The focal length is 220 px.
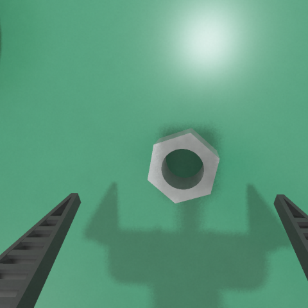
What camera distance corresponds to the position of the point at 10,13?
0.147 metres

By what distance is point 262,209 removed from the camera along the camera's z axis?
0.147m

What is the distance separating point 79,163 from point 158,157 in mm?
66

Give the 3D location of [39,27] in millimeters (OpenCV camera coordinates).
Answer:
(-71, -79, 146)

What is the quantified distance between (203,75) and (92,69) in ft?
0.229

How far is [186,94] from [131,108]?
37 millimetres

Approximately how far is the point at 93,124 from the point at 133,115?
2.8cm

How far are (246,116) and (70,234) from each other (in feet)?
0.514

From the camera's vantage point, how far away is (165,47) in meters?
0.134

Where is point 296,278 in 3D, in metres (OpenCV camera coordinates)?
(0.104, 0.091, 0.154)

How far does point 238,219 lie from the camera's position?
152 millimetres

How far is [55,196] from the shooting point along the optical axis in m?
0.175

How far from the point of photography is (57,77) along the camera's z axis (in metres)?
0.151

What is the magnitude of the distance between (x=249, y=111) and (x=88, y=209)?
13.3 cm

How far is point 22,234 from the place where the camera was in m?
0.189

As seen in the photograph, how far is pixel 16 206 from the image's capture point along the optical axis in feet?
0.603

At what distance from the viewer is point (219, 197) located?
15.0 cm

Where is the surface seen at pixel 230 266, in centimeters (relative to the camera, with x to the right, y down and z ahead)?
(5.7, 8.3, 16.2)
